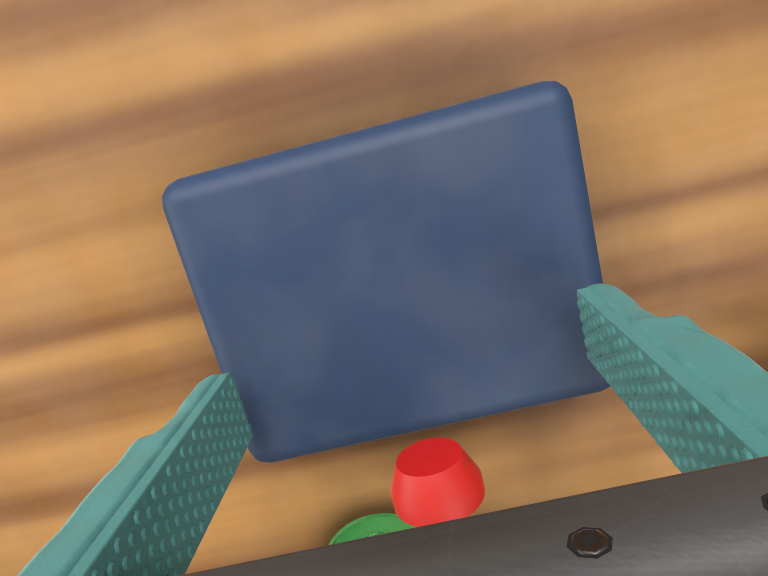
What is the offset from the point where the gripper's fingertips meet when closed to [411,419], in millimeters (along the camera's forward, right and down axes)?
(24, 2, 23)

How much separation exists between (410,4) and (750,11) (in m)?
0.126

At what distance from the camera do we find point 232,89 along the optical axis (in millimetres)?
228

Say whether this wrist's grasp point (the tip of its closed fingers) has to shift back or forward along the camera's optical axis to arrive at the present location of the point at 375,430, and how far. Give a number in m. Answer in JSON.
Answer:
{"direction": "forward", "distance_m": 0.026}

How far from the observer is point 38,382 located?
264 millimetres

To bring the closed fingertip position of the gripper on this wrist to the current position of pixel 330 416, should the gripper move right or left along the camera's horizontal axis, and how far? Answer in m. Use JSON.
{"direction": "left", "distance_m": 0.027}

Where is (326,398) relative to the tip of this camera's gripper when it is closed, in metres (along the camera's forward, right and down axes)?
(0.023, -0.028, 0.015)

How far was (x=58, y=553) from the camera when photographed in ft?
0.352

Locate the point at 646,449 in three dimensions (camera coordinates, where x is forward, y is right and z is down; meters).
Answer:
(0.264, 0.119, 0.073)

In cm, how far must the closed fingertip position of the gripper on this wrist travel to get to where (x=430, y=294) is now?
2.7

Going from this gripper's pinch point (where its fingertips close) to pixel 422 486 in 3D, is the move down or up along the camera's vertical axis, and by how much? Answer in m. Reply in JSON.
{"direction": "down", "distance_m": 0.031}

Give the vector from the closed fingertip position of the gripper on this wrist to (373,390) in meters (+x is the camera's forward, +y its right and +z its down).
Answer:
(0.022, -0.011, 0.012)

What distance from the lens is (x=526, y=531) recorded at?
0.067m

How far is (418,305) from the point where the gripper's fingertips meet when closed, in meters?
0.023

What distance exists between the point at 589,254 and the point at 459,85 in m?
0.085

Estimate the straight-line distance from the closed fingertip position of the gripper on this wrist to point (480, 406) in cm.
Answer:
3.9

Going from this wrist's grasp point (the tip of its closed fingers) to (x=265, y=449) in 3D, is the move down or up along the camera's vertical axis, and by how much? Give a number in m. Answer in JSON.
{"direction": "down", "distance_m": 0.035}

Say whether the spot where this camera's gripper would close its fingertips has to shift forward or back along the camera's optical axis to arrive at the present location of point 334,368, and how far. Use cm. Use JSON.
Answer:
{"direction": "forward", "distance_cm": 2.0}

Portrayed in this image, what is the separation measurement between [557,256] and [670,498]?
0.433ft

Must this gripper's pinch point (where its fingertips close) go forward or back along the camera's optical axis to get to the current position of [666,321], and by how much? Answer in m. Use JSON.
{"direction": "back", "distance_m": 0.049}
